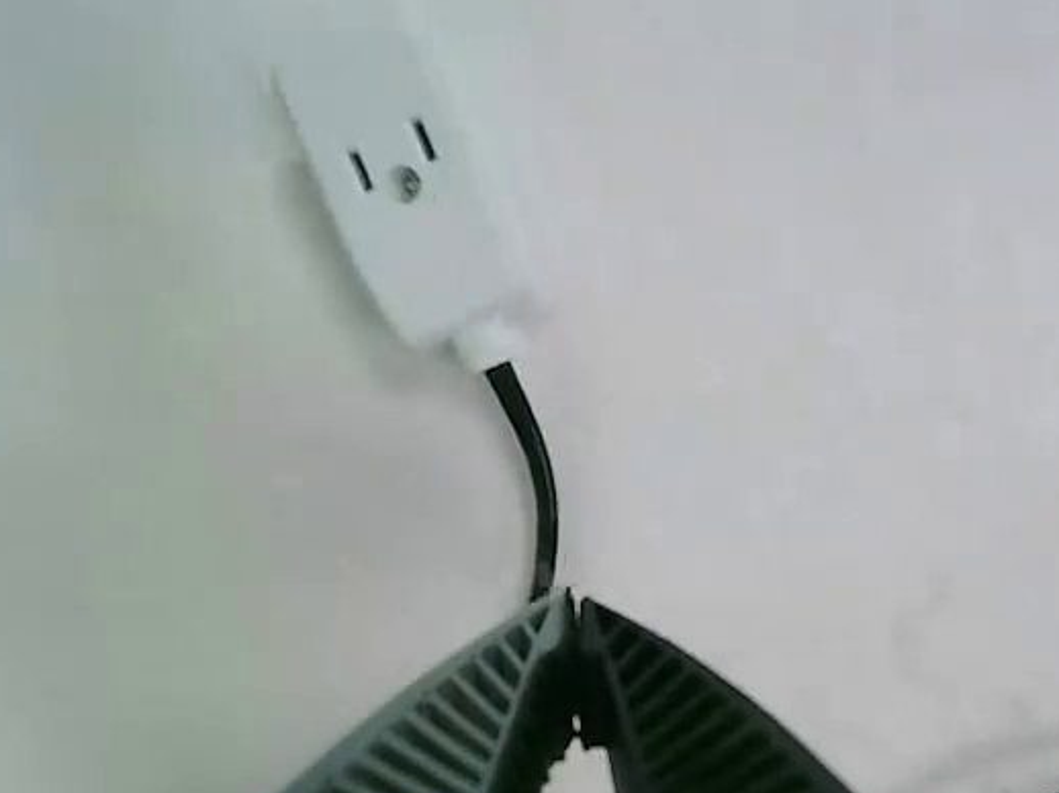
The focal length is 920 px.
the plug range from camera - 0.170 meters
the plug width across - 0.028 meters
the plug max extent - 0.066 meters
